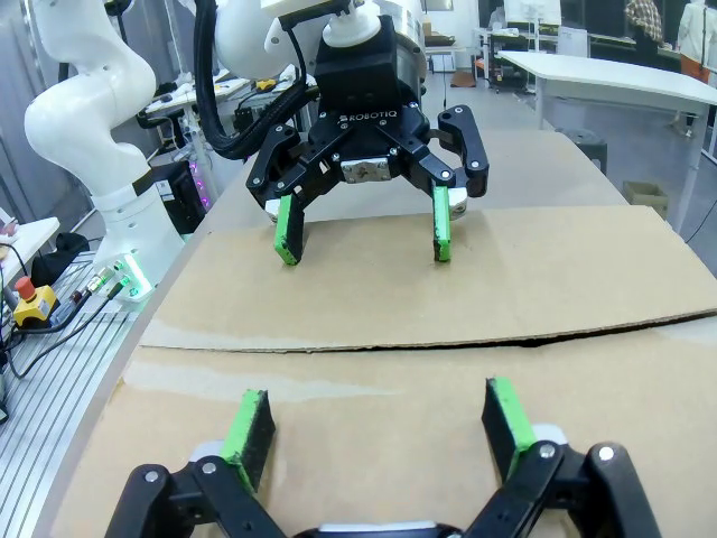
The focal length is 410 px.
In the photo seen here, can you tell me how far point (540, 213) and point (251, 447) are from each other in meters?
0.231

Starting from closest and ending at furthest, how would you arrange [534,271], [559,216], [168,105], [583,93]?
1. [534,271]
2. [559,216]
3. [583,93]
4. [168,105]

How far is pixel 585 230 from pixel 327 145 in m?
0.176

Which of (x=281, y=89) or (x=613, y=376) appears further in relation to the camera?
(x=281, y=89)

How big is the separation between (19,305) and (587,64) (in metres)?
2.058

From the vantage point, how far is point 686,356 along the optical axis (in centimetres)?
15.6

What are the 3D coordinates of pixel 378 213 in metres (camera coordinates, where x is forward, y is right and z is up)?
(0.498, 0.023, 0.078)

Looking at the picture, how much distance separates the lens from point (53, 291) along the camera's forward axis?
663 mm

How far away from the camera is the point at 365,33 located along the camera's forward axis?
0.708ft

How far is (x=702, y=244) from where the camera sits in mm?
1610

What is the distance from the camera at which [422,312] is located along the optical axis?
0.204 metres

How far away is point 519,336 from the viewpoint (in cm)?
18.1

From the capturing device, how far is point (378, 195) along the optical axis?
531mm

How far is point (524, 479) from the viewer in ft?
0.269

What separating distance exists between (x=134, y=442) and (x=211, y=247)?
156 millimetres

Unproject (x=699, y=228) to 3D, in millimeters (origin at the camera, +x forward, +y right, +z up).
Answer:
(1710, 1918, 276)

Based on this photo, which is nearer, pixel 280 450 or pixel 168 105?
pixel 280 450

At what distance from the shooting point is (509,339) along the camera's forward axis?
0.181m

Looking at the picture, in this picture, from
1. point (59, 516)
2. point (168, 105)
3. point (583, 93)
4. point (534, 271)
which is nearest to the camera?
point (59, 516)

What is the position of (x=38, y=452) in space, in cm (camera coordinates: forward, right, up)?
(40.5, -45.1, -24.6)

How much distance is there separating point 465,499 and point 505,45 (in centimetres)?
512.1

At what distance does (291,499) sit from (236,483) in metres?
0.060

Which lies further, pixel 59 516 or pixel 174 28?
pixel 174 28
